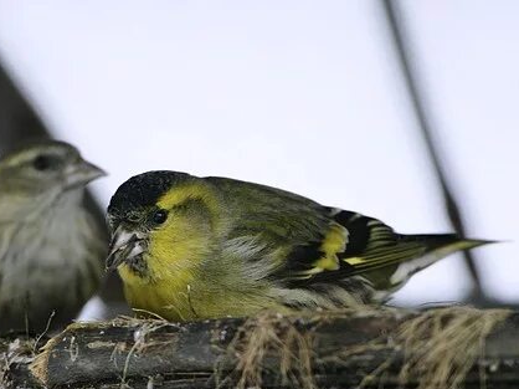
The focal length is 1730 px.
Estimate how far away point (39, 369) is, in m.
0.413
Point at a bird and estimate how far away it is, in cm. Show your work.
Pixel: (252, 249)
Edge pixels: (111, 241), (487, 241)
Size in pixels = 487 - 111 = 376 px
True size ≈ 10.8 cm
Distance from the camera = focal length * true size / size in pixels = 1730 * 10.8 / 376 = 49.7 cm
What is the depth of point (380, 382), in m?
0.376
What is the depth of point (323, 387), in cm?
38.1
